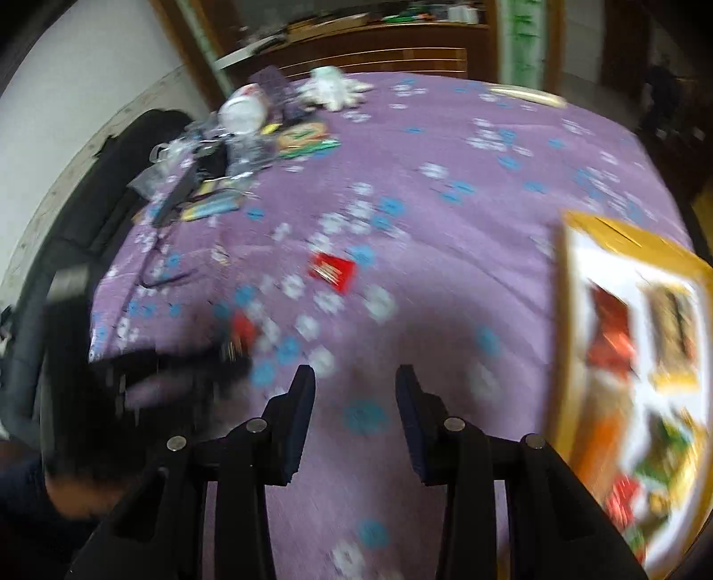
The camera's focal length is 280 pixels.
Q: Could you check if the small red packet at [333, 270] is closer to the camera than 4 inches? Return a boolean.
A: False
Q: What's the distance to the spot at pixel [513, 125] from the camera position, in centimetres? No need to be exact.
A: 29 centimetres
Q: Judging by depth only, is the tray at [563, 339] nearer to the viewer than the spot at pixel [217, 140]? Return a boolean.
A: True
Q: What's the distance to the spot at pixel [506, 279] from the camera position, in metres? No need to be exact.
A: 0.20 metres
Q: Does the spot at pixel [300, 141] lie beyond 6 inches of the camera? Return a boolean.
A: True
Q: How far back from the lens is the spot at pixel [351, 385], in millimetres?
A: 189 millimetres
